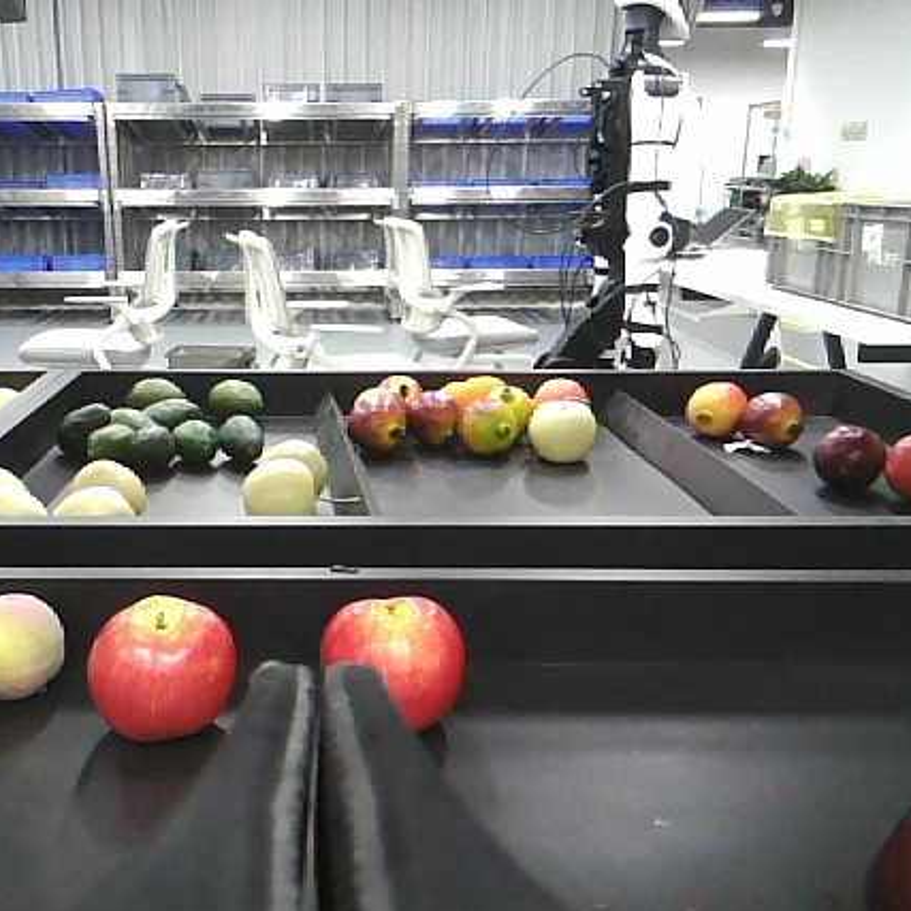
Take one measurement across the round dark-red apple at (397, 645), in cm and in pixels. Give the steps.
Physical size ≈ 9.5 cm
Endpoints: (343, 606), (459, 690)
Apparent size = √((459 − 343)² + (690 − 606)²) = 143 px
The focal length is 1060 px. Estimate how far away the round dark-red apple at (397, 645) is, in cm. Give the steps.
Depth = focal length × physical size ÷ apparent size = 1060 × 9.5 ÷ 143 = 70.4 cm
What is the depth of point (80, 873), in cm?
57.8
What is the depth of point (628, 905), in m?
0.549
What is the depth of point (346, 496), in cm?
113.3
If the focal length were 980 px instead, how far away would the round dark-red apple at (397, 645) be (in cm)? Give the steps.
Depth = focal length × physical size ÷ apparent size = 980 × 9.5 ÷ 143 = 65.1 cm
